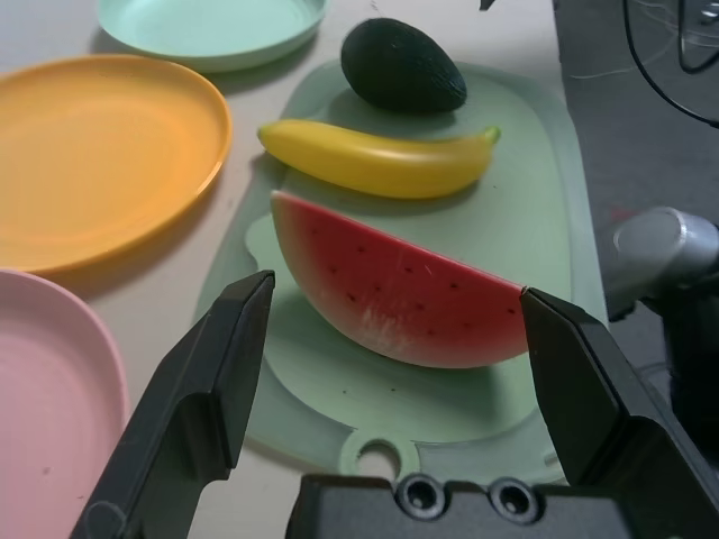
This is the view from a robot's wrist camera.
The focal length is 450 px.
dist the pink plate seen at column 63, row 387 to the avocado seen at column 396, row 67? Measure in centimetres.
27.5 cm.
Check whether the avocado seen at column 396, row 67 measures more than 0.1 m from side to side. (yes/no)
No.
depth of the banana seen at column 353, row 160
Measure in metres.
0.274 m.
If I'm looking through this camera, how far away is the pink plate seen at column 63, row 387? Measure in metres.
0.206 m.
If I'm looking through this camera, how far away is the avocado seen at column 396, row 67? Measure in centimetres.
30.7 cm.
